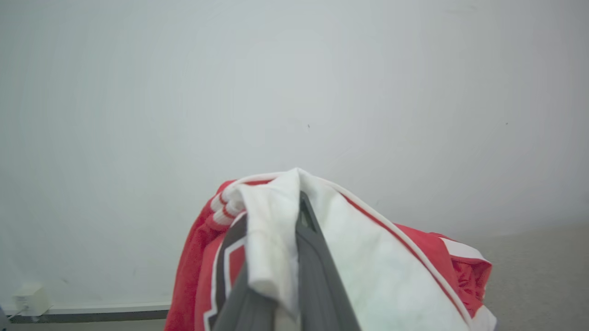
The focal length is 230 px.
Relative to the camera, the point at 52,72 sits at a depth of 567 mm.
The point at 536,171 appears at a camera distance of 606 mm.
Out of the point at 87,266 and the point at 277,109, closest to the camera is the point at 277,109.
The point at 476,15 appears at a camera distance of 507 mm.
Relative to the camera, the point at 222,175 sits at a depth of 638 mm.
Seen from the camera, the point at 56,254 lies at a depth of 719 mm.
